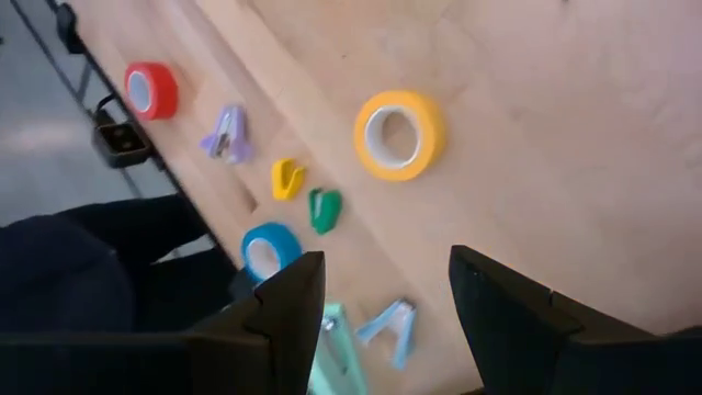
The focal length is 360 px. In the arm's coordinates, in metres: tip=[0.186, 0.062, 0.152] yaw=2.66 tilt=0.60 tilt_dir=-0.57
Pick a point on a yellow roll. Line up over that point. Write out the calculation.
Yellow roll: at (399, 134)
Where the gripper would land: (503, 168)
Error right in the picture ≈ -0.075 m
Error up in the picture ≈ 0.016 m
Picture right, in the arm's axes = (cos(yaw), sin(yaw)) = (cos(2.66), sin(2.66)) = (-0.886, 0.463)
Picture up, in the arm's axes = (-sin(yaw), cos(yaw)) = (-0.463, -0.886)
Move = error right · picture right + error up · picture up = -0.075 · (-0.886, 0.463) + 0.016 · (-0.463, -0.886) = (0.059, -0.049) m
Goal = tip + move = (0.186, 0.062) + (0.059, -0.049) = (0.245, 0.013) m
Distance to move = √(0.059² + (-0.049)²) = 0.077 m
Lined up already (within 0.02 m)? 0.077 ≥ 0.02, so no
